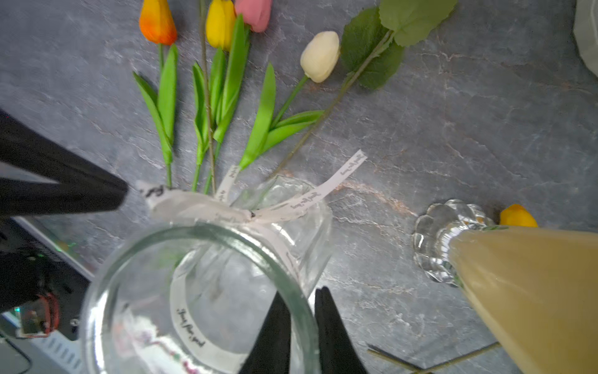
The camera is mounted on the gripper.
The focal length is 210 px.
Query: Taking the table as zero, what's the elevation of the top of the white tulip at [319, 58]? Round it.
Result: 3 centimetres.
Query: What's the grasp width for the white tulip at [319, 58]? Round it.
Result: 3 centimetres.
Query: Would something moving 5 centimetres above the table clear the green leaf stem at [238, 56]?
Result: Yes.
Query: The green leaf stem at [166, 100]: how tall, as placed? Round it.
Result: 2 centimetres.
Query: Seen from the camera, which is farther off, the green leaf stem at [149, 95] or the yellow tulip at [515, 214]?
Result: The green leaf stem.
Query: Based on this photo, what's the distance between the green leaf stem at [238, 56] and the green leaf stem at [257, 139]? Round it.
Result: 8 centimetres.
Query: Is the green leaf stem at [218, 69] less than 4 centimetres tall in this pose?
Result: Yes.
